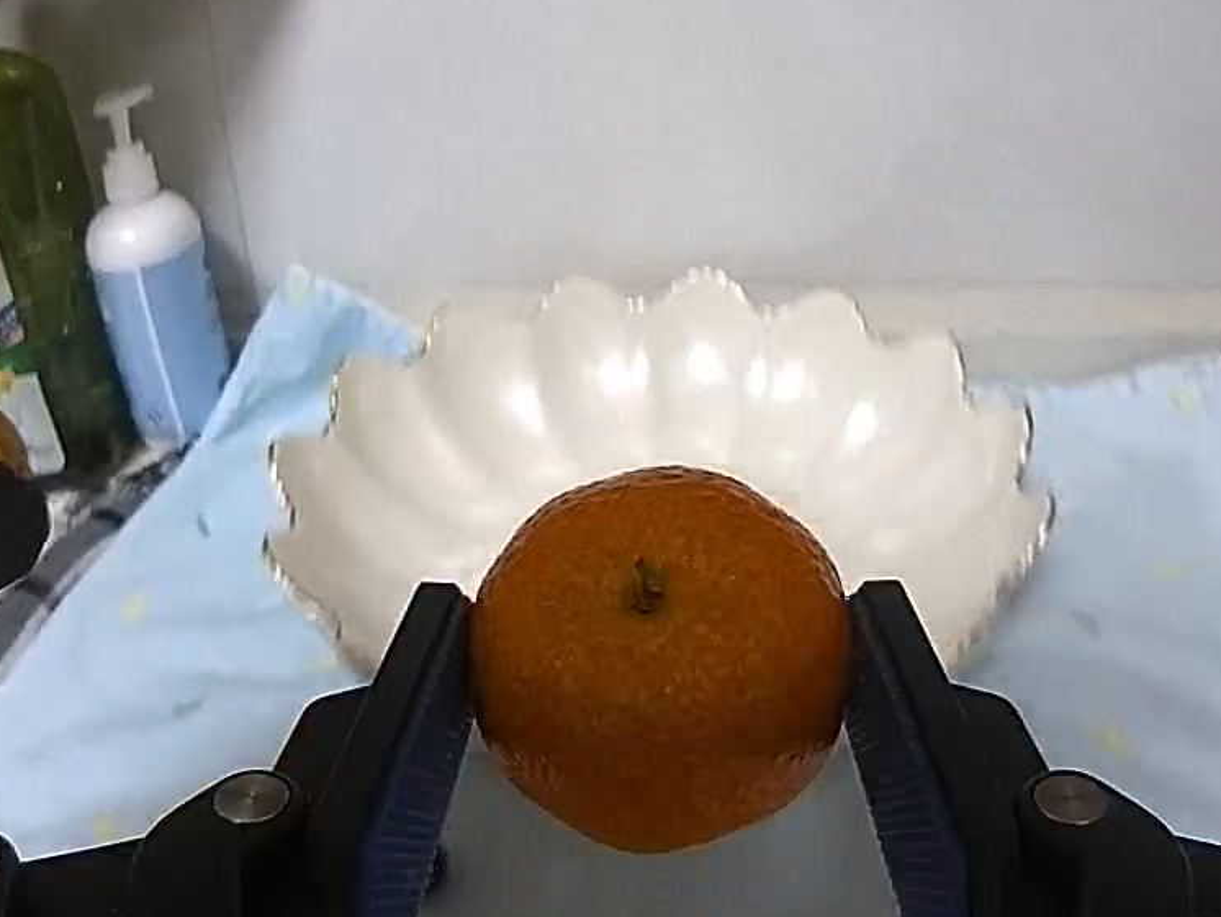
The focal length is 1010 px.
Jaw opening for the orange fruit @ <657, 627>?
4.2 centimetres
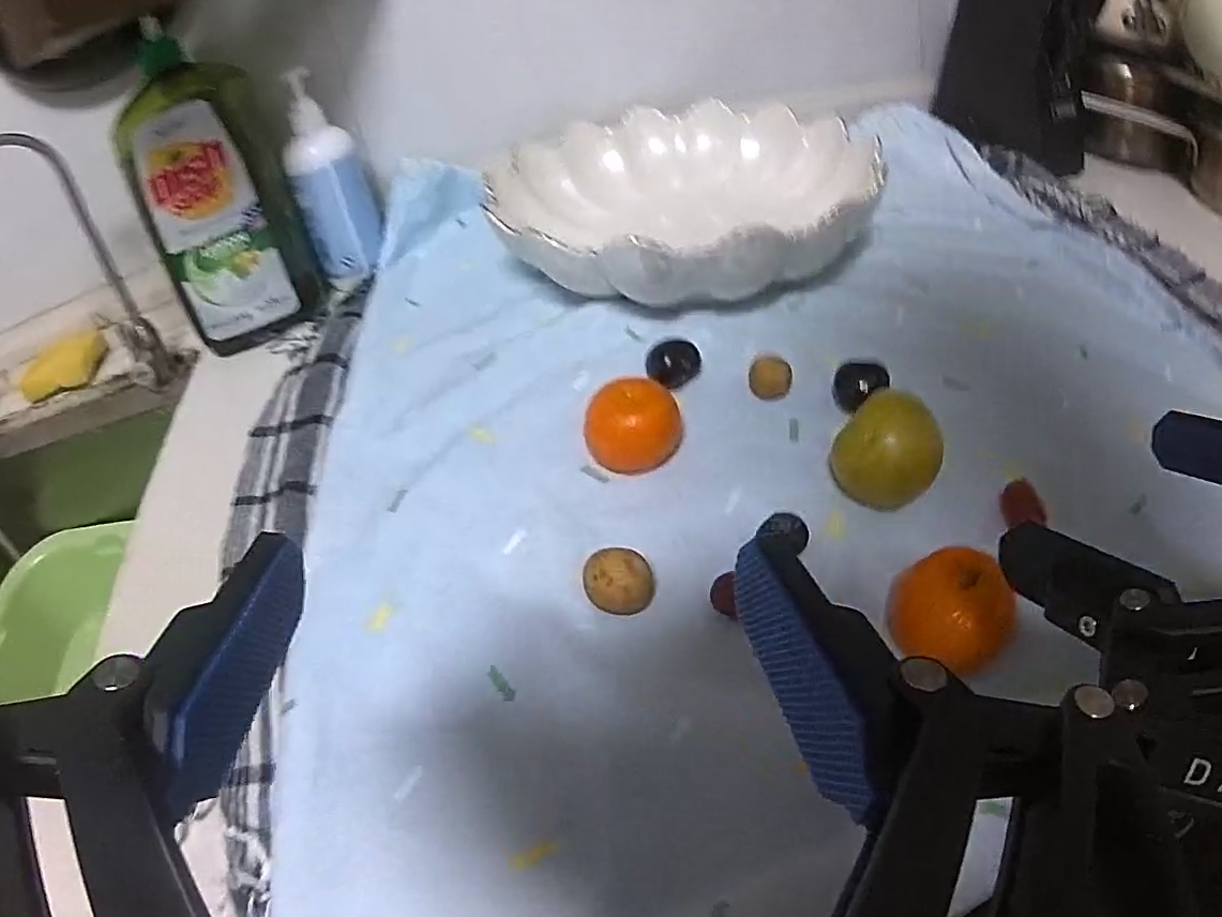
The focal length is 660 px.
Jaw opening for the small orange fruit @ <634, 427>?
4.5 centimetres
